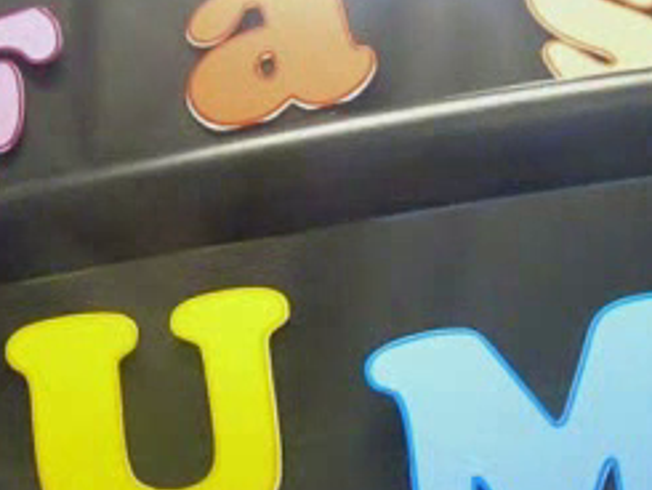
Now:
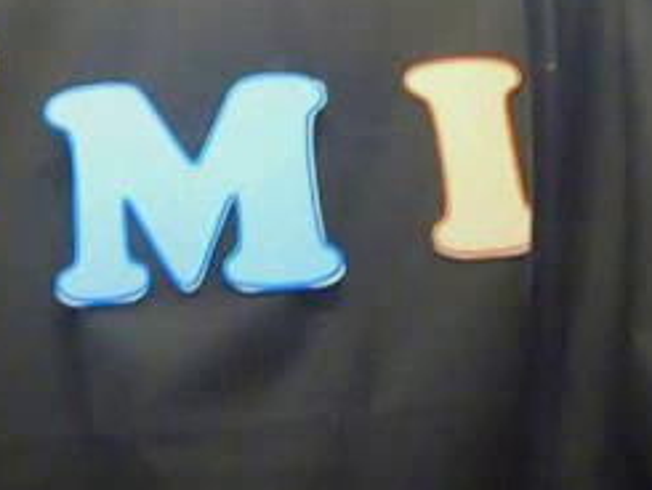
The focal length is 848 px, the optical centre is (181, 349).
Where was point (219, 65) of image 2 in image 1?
[575, 292]
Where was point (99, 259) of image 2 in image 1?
out of view
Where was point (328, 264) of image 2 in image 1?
out of view
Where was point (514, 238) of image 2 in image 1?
out of view
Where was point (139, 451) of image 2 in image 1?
out of view
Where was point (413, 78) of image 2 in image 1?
out of view
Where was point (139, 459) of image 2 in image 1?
out of view
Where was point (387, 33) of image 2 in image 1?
out of view
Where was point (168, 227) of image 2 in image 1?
out of view
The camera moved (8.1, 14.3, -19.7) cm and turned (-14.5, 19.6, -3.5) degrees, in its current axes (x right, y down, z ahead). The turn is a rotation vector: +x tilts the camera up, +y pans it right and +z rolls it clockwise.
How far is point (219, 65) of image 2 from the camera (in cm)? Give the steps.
Same point in image 1: (575, 292)
Lens distortion: too large to triangulate
Depth by eye: about 107.3 cm
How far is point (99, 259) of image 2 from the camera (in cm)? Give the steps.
Same point in image 1: out of view, so can't triangulate
Depth by eye: about 106.2 cm
